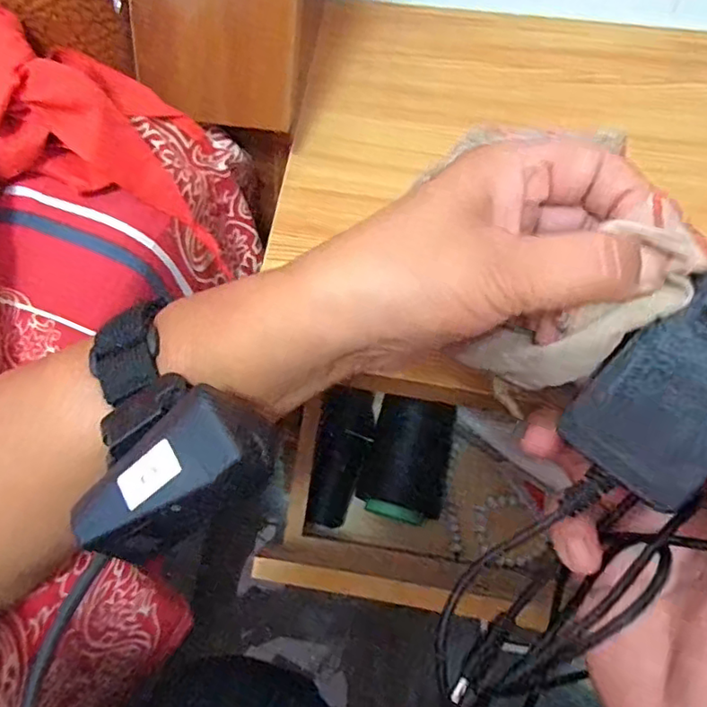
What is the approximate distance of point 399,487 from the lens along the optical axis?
47.3cm

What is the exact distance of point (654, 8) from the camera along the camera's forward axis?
19.87 inches

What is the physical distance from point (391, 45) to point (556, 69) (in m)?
0.12

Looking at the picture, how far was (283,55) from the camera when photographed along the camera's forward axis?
347 mm

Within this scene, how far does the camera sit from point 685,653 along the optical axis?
216 millimetres

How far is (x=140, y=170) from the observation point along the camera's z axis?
1.050 ft

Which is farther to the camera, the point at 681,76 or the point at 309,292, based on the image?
the point at 681,76

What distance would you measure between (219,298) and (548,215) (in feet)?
0.42

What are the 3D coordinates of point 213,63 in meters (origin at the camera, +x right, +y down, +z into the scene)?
(-0.087, -0.175, 0.353)

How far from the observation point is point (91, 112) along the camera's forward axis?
11.61 inches

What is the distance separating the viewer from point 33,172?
305mm

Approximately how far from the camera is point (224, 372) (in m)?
0.21

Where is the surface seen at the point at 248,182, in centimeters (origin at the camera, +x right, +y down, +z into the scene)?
(-8.3, -12.7, 43.9)

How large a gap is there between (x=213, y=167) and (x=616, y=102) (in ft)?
0.96

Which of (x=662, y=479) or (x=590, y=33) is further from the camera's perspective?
(x=590, y=33)

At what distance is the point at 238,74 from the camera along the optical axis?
35.8 centimetres

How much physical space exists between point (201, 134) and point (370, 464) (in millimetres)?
267

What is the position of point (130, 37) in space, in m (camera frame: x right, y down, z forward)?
(-0.135, -0.188, 0.340)

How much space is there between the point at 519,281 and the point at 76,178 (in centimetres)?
23.7

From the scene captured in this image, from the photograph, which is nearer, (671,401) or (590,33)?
(671,401)

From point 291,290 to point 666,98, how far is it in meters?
0.39
